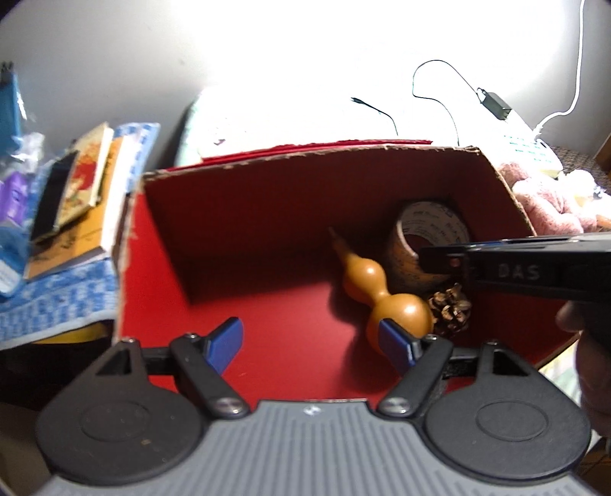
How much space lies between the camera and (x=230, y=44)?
0.422 m

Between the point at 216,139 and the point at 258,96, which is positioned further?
the point at 258,96

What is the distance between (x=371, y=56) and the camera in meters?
0.494

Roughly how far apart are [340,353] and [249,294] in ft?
0.339

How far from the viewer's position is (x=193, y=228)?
230 mm

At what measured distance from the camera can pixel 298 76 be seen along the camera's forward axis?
1.688ft

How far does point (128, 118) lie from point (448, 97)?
729 mm

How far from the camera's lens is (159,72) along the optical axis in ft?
1.394

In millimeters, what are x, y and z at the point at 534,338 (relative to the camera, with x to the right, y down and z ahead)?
(180, 69, 175)

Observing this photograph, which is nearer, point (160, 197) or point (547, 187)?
point (160, 197)

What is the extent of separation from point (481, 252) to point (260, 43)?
0.553 m

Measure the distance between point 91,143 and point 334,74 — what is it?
502mm

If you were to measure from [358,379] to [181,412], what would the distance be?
0.697ft

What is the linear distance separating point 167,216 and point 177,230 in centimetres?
2.0

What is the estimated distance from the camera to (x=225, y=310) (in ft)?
0.858

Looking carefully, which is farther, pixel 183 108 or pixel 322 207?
pixel 183 108

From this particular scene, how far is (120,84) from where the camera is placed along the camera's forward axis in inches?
16.09

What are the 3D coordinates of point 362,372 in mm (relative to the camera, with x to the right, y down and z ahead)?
(42, 108, 240)

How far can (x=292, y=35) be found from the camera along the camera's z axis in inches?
17.01

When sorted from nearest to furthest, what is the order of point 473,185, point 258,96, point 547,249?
point 547,249
point 473,185
point 258,96

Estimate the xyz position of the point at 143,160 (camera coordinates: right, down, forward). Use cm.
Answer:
(-30.0, -16.4, 41.0)

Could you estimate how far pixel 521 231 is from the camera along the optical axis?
187 mm

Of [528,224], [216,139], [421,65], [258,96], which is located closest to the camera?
[528,224]
